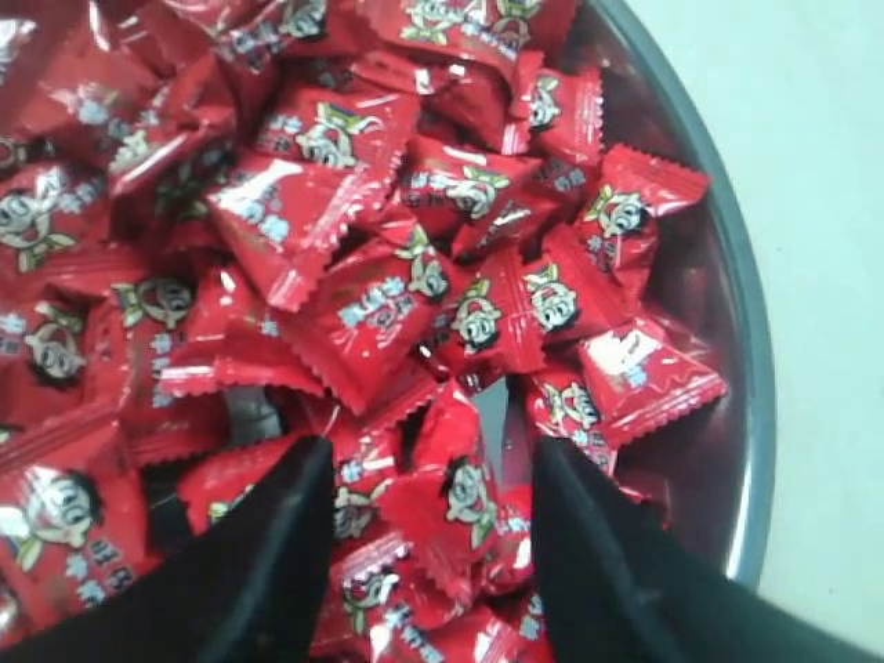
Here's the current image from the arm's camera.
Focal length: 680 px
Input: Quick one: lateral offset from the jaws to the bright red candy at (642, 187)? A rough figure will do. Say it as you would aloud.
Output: right by two inches
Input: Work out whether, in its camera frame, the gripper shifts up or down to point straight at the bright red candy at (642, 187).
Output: up
